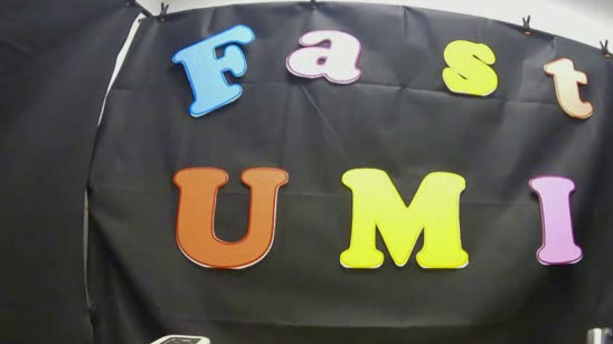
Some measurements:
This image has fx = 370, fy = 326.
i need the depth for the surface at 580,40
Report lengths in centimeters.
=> 103.9 centimeters
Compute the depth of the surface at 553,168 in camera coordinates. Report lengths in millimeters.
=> 868 millimeters
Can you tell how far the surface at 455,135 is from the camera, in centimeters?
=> 93.1 centimeters
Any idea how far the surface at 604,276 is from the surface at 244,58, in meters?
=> 1.313 meters
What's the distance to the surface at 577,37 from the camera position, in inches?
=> 41.1 inches
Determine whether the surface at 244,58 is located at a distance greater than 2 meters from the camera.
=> No
